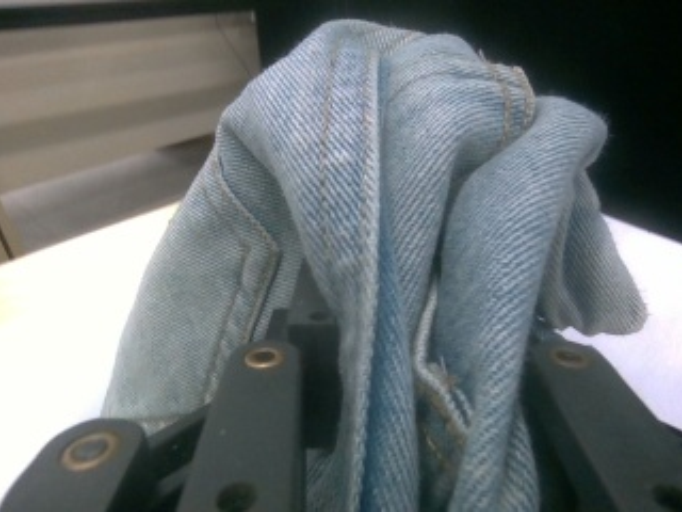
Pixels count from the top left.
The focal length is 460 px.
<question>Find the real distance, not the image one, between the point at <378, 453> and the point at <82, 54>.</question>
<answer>148.1 centimetres</answer>
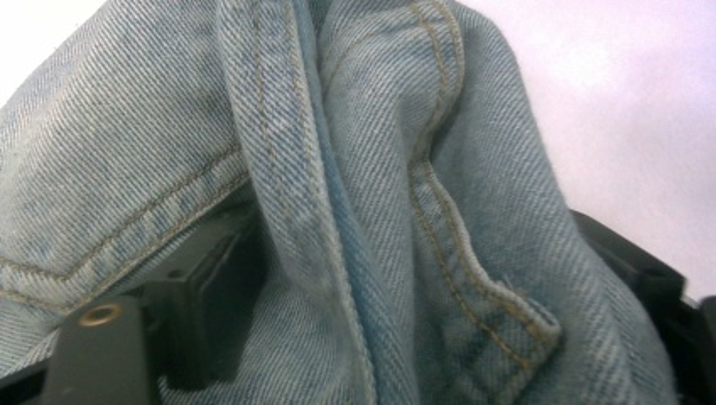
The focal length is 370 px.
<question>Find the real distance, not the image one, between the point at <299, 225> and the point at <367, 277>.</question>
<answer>1.7 centimetres</answer>
